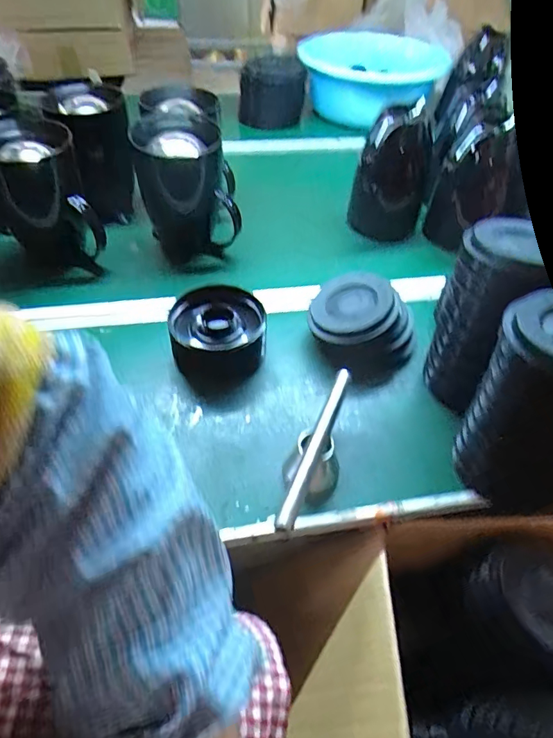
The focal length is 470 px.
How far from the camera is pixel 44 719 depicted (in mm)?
283

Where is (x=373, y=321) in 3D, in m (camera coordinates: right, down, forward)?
(0.121, -0.059, 0.596)

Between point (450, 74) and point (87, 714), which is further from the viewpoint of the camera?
point (450, 74)

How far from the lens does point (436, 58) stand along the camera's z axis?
1191 millimetres

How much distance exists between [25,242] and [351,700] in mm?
788

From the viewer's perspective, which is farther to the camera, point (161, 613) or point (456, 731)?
point (456, 731)

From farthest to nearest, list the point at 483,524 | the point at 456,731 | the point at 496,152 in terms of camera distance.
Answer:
the point at 496,152 > the point at 483,524 > the point at 456,731

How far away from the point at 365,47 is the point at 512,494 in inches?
48.13

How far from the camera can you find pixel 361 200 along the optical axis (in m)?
0.853

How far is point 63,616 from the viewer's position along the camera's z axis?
0.210 metres

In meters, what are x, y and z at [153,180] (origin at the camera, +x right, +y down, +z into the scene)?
(-0.187, -0.285, 0.717)

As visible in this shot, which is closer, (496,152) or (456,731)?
(456,731)

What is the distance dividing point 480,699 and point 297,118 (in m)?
1.231

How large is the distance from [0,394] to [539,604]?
1.768 ft

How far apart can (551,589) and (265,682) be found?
0.341 metres

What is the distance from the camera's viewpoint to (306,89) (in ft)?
3.825

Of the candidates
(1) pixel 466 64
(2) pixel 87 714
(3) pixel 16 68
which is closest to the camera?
(2) pixel 87 714

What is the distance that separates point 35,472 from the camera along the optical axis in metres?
0.200

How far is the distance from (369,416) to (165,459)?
37.2cm

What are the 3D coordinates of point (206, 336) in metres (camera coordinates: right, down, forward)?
(-0.089, -0.041, 0.602)

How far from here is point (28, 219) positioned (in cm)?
73.9

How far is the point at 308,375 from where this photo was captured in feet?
2.077

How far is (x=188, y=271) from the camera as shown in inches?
30.71
